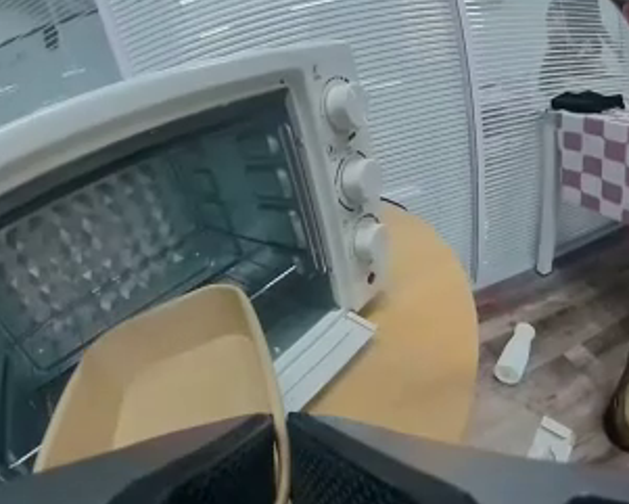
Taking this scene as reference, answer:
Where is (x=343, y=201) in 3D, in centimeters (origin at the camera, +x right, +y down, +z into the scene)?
(2.5, -4.3, 26.8)

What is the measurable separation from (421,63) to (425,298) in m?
0.91

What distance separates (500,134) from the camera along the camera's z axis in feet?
3.59

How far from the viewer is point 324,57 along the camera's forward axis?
0.726 ft

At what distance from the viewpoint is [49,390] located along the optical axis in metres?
0.28

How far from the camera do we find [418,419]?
8.93 inches

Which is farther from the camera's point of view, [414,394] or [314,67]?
[414,394]

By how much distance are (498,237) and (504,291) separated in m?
0.25

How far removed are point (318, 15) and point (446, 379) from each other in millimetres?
979

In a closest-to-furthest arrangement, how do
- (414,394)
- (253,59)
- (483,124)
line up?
(253,59) < (414,394) < (483,124)

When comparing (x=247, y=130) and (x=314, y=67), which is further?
(x=247, y=130)

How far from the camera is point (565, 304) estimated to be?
1177 millimetres

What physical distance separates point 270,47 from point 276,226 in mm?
768

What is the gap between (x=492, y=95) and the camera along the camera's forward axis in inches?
40.03

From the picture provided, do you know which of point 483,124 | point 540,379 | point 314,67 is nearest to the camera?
point 314,67

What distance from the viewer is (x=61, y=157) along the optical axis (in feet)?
0.38

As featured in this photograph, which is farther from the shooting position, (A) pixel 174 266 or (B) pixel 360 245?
(A) pixel 174 266

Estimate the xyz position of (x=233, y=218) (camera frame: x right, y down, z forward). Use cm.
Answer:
(-9.8, -4.1, 37.1)

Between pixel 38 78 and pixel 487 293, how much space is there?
193.9 cm

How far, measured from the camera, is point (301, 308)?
32.5cm

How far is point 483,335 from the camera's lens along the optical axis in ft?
3.78

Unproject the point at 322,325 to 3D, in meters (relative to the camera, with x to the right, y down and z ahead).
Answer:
(0.009, 0.072, 0.304)

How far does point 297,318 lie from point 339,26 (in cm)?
91.2
